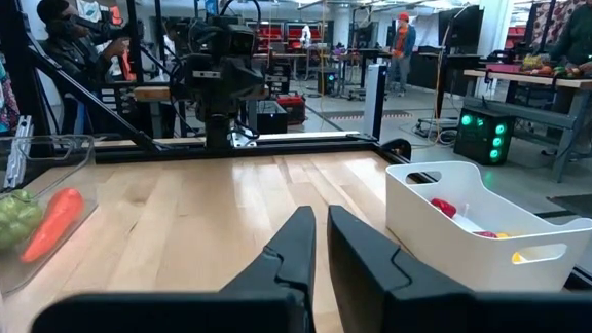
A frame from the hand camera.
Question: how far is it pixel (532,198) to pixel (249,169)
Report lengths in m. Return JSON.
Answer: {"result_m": 2.72}

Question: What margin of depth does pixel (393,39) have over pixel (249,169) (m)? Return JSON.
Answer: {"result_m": 4.23}

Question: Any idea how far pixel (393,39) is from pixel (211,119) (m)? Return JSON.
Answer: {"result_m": 4.82}

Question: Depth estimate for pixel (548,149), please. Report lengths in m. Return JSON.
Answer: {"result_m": 3.70}

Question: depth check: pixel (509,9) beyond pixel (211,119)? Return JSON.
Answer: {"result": true}

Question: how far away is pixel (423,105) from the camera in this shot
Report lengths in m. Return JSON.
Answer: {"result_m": 4.94}

